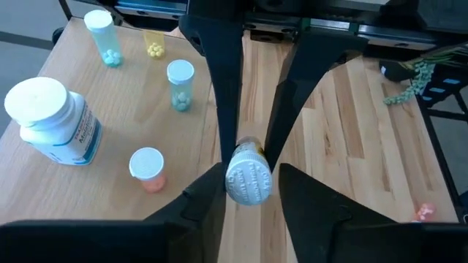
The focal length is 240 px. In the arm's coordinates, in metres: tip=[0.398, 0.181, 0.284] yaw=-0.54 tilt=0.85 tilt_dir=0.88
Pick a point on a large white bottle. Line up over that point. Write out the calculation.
Large white bottle: pixel (53, 120)
Where the gripper would land: (257, 174)
Gap right in the image ≈ -0.137 m
Gap up in the image ≈ 0.057 m
Image right, in the arm's axes = (cos(yaw), sin(yaw)) = (cos(-0.54), sin(-0.54)) = (0.858, -0.514)
Image up, in the arm's axes = (-sin(yaw), cos(yaw)) = (0.514, 0.858)
Move = gap right × image right + gap up × image up = -0.137 × (0.858, -0.514) + 0.057 × (0.514, 0.858) = (-0.088, 0.119) m
New position = tip + move = (0.398, 0.181) + (-0.088, 0.119) = (0.310, 0.300) m
Distance to move = √((-0.088)² + 0.119²) = 0.148 m
Lined up before moving (within 0.02 m)? 0.148 ≥ 0.02, so no
